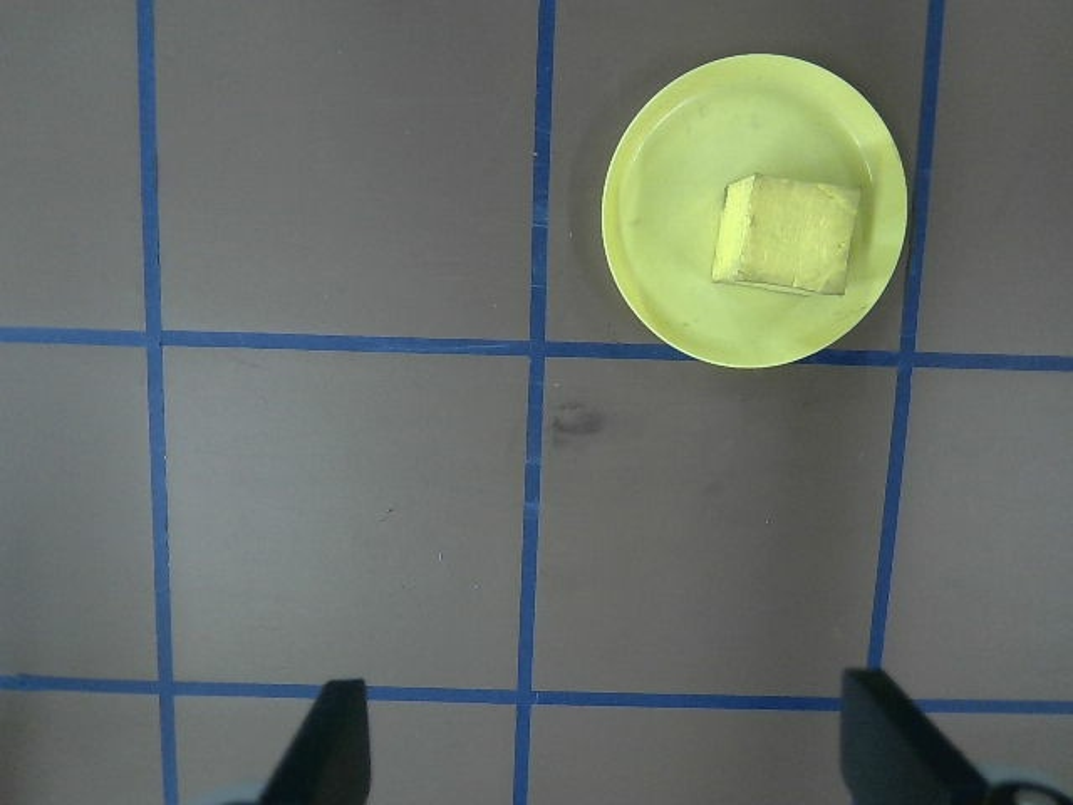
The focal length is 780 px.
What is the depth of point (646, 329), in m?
0.496
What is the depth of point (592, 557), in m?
0.518
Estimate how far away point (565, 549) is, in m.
0.517
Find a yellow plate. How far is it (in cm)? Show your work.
Position in the image: (777, 116)
Edge pixels: (643, 321), (865, 99)
Size in pixels = √((865 - 643)² + (321 - 99)²) = 314 px
Real size ≈ 18.4 cm
Distance from the camera = focal length · real size / size in pixels = 780 · 18.4 / 314 = 45.7 cm
